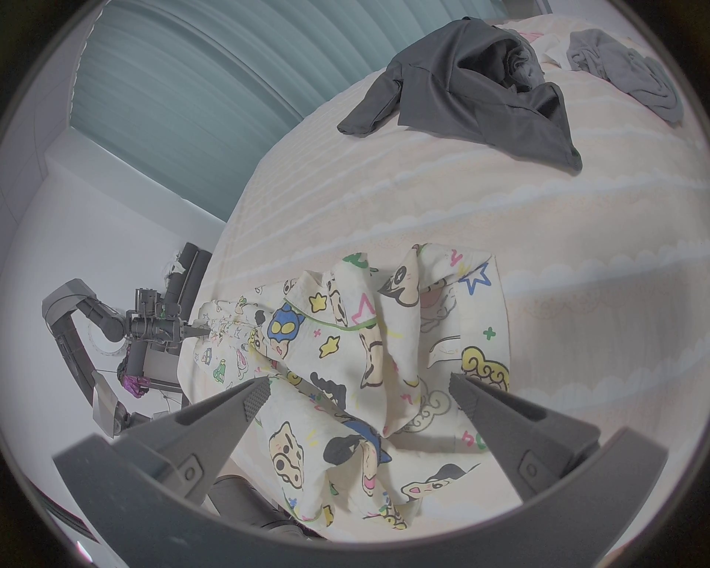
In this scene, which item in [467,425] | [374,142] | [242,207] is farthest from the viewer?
[242,207]

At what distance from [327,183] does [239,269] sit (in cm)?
30.6

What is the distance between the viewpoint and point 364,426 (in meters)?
0.11

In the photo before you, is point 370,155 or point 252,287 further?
point 252,287

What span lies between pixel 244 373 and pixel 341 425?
0.677 feet

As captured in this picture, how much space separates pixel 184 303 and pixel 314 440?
2269 mm

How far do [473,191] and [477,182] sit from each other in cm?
1.2

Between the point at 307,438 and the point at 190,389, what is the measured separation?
1.905ft

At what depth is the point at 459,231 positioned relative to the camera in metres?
0.15

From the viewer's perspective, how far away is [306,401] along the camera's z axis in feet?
0.43

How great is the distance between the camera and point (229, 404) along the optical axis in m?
0.06

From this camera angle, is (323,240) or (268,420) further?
(323,240)

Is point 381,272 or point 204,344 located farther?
point 204,344

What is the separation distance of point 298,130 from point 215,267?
81.2 cm

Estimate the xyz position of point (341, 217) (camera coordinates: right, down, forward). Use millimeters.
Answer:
(-17, -91, 254)

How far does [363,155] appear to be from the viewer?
0.959ft

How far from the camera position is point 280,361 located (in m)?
0.20

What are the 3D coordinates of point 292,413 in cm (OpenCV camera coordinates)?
(-4.6, 9.6, 12.3)

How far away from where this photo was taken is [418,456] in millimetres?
93

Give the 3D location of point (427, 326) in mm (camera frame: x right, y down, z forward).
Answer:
(56, 32, 137)

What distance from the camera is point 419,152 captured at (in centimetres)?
21.2

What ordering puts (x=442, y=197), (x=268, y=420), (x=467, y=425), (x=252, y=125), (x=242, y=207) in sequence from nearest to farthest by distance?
(x=467, y=425)
(x=268, y=420)
(x=442, y=197)
(x=242, y=207)
(x=252, y=125)

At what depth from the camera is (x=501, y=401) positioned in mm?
55
